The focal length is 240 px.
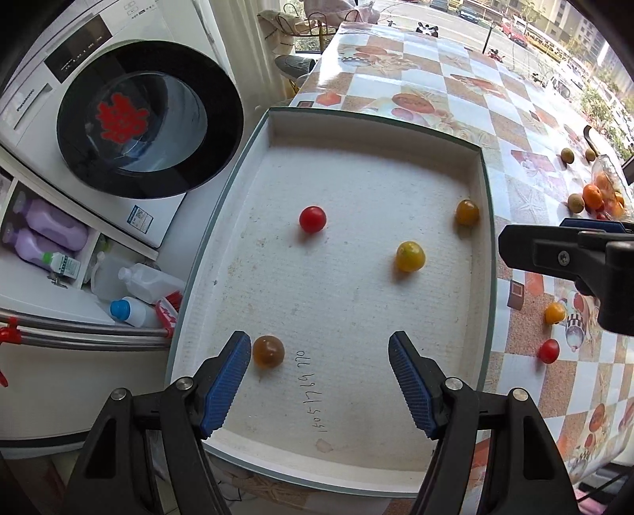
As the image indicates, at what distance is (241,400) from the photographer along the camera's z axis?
0.159m

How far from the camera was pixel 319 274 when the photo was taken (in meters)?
0.179

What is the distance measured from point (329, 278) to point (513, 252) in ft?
0.408

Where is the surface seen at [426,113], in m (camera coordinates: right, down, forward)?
(0.126, -0.185, 0.225)

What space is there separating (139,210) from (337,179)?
2.488 feet

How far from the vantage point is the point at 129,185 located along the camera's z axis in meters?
0.511

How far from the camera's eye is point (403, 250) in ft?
0.536

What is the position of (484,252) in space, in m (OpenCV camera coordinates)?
(0.126, -0.014, 0.156)

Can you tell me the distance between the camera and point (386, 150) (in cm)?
20.8

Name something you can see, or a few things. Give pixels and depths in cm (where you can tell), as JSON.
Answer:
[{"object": "yellow tomato", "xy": [410, 256], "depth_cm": 16.0}, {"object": "washing machine", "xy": [131, 119]}, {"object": "orange tomato", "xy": [466, 212], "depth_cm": 17.1}, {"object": "red tomato", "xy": [312, 219], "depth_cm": 17.4}, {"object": "white tray", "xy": [486, 206], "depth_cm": 16.0}, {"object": "brown tomato", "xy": [268, 351], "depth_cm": 14.9}]

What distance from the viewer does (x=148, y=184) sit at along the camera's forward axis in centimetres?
54.6

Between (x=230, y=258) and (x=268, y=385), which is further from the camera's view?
(x=230, y=258)

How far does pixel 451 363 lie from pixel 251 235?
0.615 ft

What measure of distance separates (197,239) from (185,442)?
35.24 inches

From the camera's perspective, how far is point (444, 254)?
17.8 centimetres

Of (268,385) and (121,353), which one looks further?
(121,353)

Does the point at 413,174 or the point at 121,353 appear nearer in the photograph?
the point at 413,174

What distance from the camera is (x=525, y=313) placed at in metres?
0.161
